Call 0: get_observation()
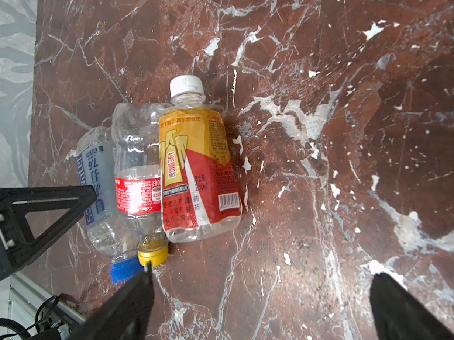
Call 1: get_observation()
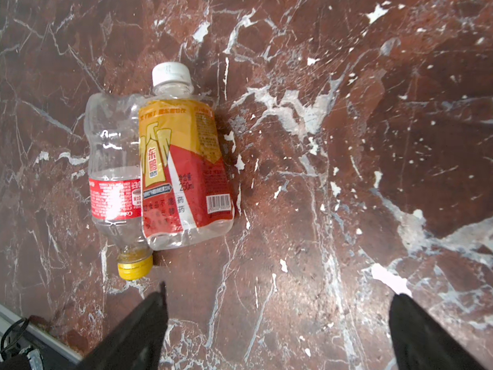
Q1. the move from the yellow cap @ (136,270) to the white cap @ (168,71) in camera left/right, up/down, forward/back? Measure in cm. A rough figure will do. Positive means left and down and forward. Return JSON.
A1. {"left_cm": -4, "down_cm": -16, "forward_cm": -4}

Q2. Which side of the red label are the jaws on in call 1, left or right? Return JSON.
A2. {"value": "right"}

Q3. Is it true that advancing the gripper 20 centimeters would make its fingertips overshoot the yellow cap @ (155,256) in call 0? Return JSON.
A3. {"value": true}

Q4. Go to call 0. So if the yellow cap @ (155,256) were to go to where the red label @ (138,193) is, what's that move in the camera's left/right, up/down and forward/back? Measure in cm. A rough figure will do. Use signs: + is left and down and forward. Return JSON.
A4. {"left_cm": 0, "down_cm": -7, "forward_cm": -3}

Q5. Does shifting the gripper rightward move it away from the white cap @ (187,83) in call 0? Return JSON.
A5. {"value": true}

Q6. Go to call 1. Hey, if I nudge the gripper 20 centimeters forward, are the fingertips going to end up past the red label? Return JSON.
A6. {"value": true}

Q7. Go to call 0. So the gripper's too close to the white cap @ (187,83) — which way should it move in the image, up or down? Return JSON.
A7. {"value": "down"}

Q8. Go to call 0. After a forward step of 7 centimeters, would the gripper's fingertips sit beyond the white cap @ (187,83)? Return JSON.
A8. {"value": false}

